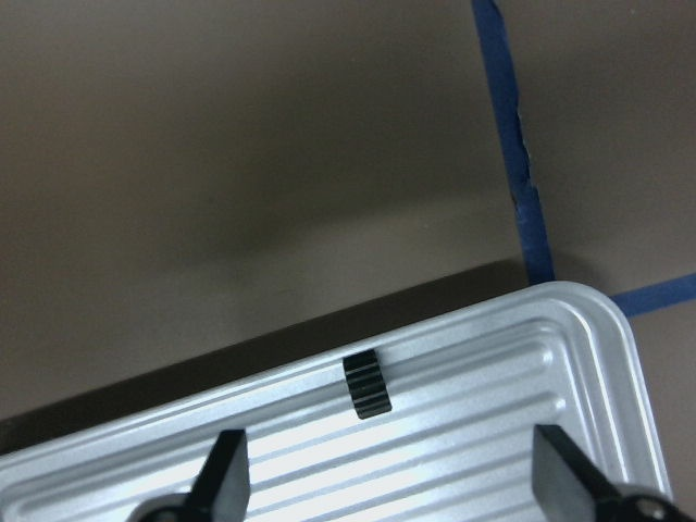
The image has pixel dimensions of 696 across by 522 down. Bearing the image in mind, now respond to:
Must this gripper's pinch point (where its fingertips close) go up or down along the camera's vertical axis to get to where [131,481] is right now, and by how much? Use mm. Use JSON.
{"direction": "down", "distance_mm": 22}

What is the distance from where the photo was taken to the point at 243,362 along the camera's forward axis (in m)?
0.186

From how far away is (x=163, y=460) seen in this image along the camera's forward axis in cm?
18.4

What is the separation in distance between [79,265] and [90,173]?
0.034 meters

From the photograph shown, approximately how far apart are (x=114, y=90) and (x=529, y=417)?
7.55 inches

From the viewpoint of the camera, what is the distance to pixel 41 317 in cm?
18.3

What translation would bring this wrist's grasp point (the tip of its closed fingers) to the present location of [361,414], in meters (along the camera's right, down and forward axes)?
(-0.008, -0.007, 0.009)

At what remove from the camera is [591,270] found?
7.36 inches

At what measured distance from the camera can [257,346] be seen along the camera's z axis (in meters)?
0.186

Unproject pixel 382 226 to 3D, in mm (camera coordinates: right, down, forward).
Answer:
(10, -11, 183)

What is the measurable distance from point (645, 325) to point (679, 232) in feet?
0.122

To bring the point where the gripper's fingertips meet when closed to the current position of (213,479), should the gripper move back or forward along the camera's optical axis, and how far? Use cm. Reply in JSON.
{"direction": "back", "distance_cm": 4.0}

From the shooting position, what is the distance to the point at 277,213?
18.2 cm

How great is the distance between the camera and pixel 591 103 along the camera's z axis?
7.14 inches

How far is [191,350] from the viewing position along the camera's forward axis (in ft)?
0.608

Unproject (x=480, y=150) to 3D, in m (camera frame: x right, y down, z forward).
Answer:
(0.045, -0.039, 0.182)

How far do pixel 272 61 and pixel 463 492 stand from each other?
17.4 cm

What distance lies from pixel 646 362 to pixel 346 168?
136 millimetres

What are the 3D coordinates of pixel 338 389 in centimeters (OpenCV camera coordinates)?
(-0.6, 4.9, 18.5)

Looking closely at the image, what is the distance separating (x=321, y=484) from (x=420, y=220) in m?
0.106

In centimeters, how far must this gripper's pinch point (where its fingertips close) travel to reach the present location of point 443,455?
4.0

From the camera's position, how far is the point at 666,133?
0.183 m
